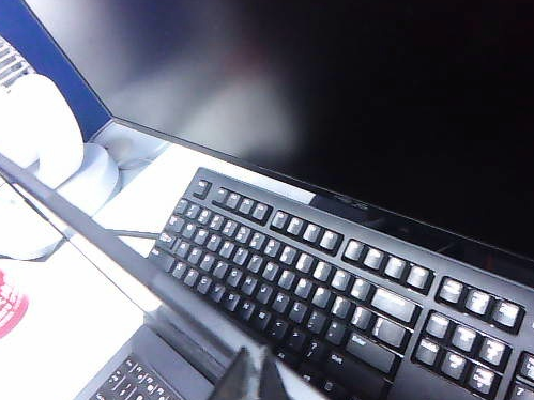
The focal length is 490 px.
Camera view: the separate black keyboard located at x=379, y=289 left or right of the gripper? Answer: For the separate black keyboard located at x=379, y=289, it's right.
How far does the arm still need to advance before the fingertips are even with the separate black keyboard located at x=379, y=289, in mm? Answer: Around 213 millimetres to go.
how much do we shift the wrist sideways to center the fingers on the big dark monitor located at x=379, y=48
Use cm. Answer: Around 4.0 centimetres to the right.
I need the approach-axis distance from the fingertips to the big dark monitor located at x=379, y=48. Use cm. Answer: 14.3 centimetres more.
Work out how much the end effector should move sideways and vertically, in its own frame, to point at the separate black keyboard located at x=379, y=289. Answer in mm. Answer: To center the separate black keyboard located at x=379, y=289 on the tool axis, the gripper moves 67 millimetres to the right and 200 millimetres down.
